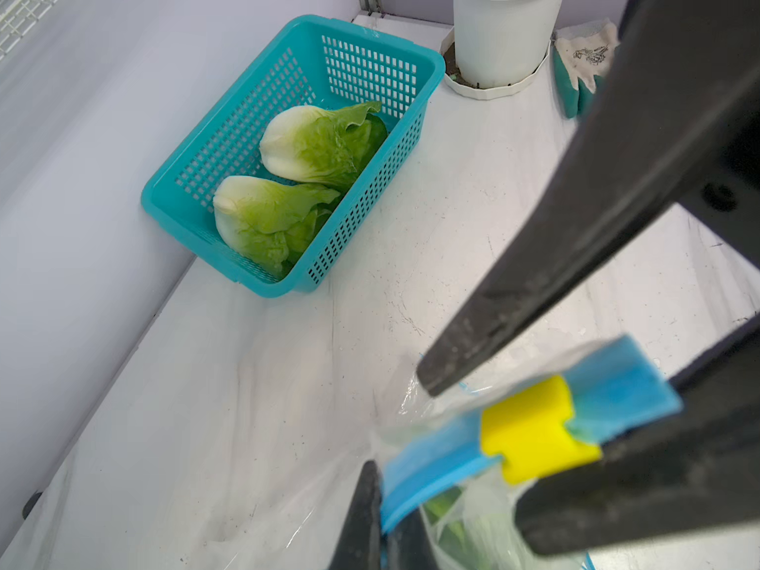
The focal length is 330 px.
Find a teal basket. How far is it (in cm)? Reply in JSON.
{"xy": [362, 67], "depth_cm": 48.7}
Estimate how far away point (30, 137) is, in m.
0.32
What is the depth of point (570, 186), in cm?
5.6
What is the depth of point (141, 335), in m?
0.50
